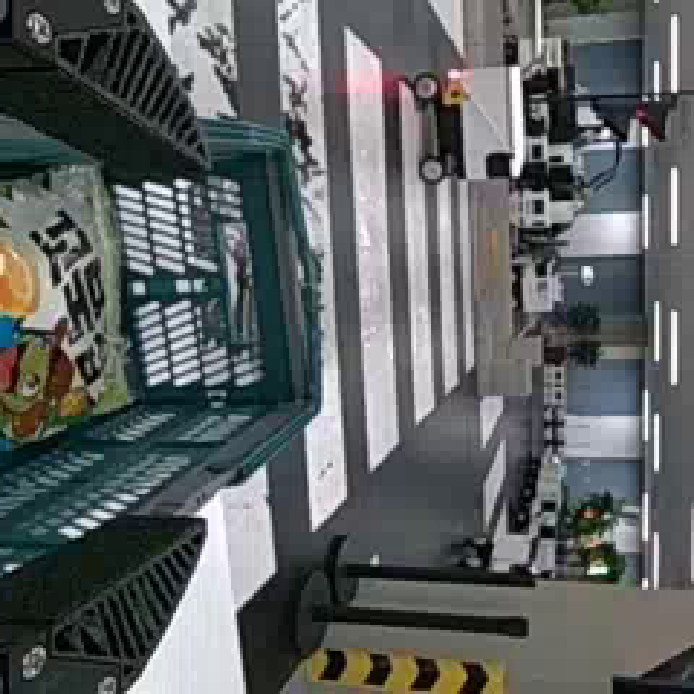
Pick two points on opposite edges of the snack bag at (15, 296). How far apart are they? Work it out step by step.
Physical size ≈ 14.3 cm
Opposite edges: (8, 190), (25, 444)
Size in pixels = sqrt((25 - 8)^2 + (444 - 190)^2) = 255 px
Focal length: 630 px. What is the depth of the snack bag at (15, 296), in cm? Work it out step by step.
Depth = focal length * physical size / size in pixels = 630 * 14.3 / 255 = 35.3 cm
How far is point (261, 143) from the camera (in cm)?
38.1
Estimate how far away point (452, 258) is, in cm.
541.7
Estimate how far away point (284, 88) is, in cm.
239.4
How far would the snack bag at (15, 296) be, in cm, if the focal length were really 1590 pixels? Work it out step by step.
Depth = focal length * physical size / size in pixels = 1590 * 14.3 / 255 = 89.2 cm
